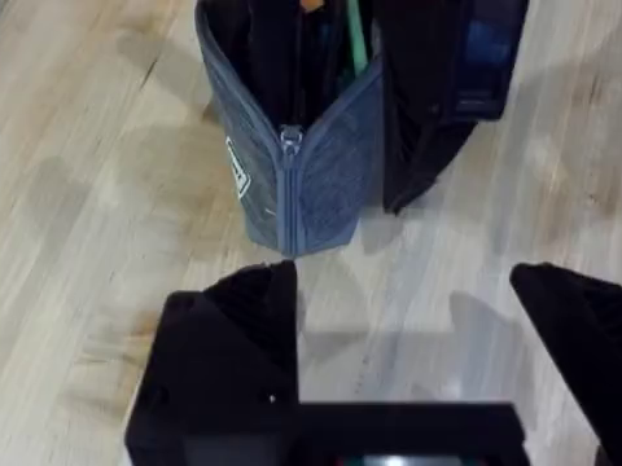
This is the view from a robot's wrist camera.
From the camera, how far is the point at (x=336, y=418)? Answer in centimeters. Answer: ~9.6 cm.
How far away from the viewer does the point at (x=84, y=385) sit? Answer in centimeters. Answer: ~30.7 cm.
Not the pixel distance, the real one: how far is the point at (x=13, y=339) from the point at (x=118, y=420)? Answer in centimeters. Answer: ~9.4 cm.
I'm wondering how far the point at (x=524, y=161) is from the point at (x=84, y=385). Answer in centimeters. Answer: ~34.3 cm.
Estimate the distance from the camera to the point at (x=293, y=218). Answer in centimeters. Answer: ~27.7 cm.
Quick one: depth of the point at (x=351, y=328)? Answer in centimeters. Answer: ~31.5 cm.
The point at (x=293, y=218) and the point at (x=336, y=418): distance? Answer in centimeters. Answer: ~18.8 cm.
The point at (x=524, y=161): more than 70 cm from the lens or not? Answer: No.
